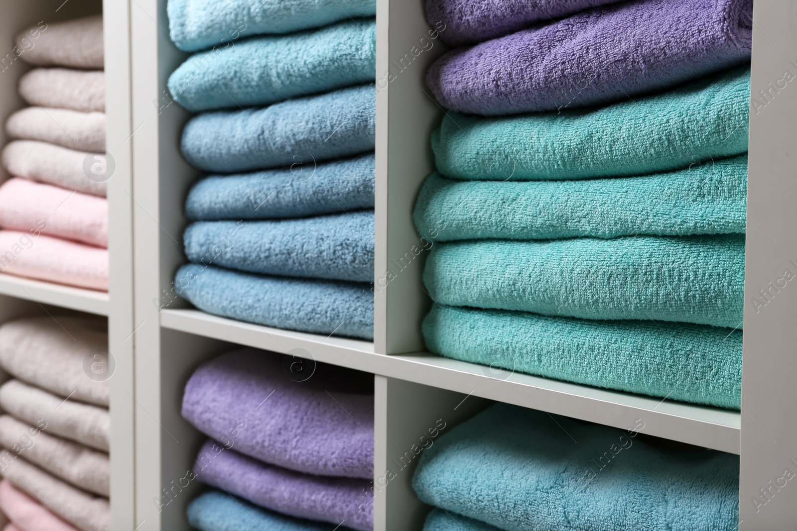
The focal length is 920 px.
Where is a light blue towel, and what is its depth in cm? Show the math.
Pixel: (596, 353)
Endpoints: (423, 329), (741, 371)
Size in the image = √((741 - 423)² + (371 - 329)²) = 321 px
Real size ≈ 26.2 cm
Distance from the camera = focal length × real size / size in the image = 920 × 26.2 / 321 = 75.1 cm
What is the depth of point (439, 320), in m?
0.882
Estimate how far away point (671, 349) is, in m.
0.720
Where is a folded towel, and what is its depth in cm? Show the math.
Pixel: (601, 136)
Endpoints: (437, 158), (747, 117)
Size in the image = √((747 - 437)² + (158 - 117)²) = 313 px
Real size ≈ 25.5 cm
Distance from the camera = focal length × real size / size in the image = 920 × 25.5 / 313 = 75.0 cm
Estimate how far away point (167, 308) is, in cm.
111.6
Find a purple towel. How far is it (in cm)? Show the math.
Pixel: (286, 411)
Endpoints: (186, 385), (372, 435)
Size in the image = √((372 - 186)² + (435 - 385)²) = 193 px
Real size ≈ 21.6 cm
Distance from the camera = focal length × real size / size in the image = 920 × 21.6 / 193 = 103.0 cm
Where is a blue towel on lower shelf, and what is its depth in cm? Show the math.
Pixel: (280, 300)
Endpoints: (175, 282), (372, 316)
Size in the image = √((372 - 175)² + (316 - 282)²) = 200 px
Real size ≈ 21.5 cm
Distance from the camera = focal length × real size / size in the image = 920 × 21.5 / 200 = 98.9 cm
